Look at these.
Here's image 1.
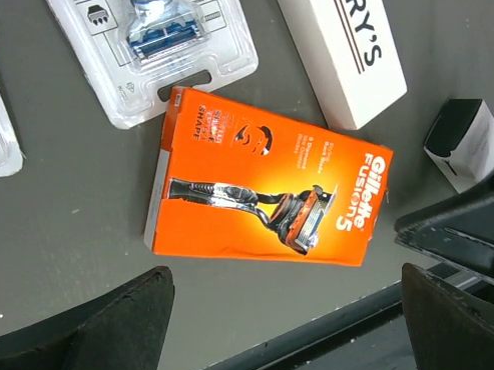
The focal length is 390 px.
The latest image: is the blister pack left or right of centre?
left
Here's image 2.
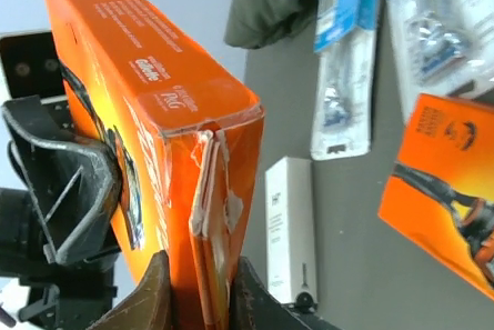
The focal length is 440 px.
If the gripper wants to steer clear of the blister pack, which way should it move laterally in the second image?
left
